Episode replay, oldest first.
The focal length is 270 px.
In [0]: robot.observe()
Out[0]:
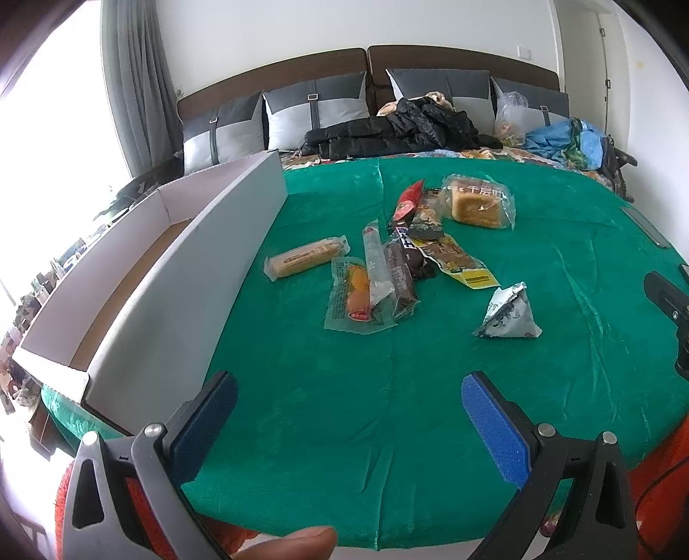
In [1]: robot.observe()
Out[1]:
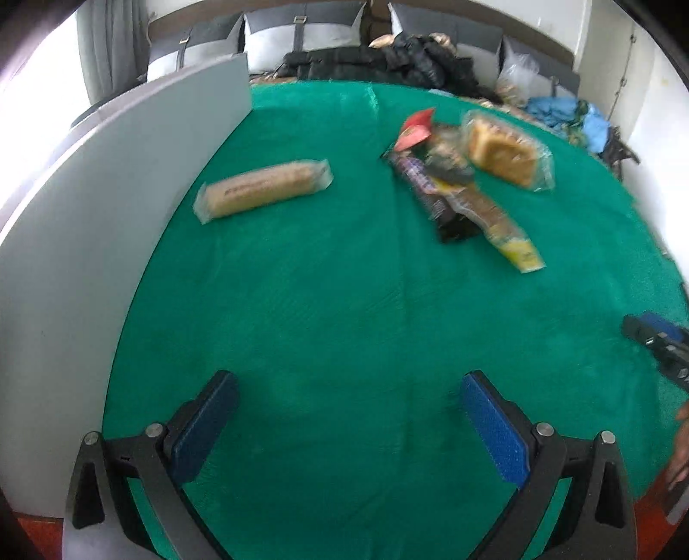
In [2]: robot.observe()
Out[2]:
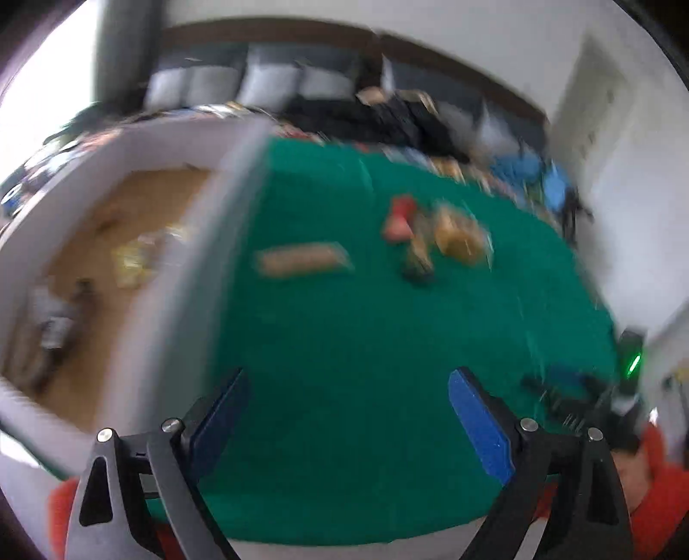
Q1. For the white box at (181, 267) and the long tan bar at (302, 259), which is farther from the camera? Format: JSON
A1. {"answer": "long tan bar"}

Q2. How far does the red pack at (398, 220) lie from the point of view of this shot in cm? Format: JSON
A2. {"answer_cm": 37}

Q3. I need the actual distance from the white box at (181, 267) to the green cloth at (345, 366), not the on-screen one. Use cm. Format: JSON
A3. {"answer_cm": 16}

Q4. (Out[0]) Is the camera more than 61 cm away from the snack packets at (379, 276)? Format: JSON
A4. {"answer": false}

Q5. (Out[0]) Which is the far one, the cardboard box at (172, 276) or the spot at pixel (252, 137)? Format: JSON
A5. {"answer": "spot at pixel (252, 137)"}

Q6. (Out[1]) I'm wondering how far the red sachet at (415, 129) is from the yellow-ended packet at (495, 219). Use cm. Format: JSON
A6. {"answer_cm": 13}

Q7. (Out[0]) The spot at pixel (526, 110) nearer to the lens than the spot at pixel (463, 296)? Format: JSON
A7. {"answer": false}

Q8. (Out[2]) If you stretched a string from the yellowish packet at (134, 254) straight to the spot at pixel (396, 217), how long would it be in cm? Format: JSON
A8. {"answer_cm": 37}

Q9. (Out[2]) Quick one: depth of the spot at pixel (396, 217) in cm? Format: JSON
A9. {"answer_cm": 38}

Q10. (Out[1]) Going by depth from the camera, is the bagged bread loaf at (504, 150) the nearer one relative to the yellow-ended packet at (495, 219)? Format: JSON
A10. {"answer": false}

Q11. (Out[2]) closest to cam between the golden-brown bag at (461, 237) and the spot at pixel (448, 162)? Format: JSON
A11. {"answer": "golden-brown bag at (461, 237)"}

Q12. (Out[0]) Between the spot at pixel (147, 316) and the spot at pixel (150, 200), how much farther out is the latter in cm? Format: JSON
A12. {"answer_cm": 28}

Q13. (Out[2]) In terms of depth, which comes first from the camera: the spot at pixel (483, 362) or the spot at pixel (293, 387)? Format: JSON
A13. {"answer": "spot at pixel (293, 387)"}

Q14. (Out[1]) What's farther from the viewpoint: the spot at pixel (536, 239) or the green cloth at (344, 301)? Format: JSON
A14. {"answer": "spot at pixel (536, 239)"}

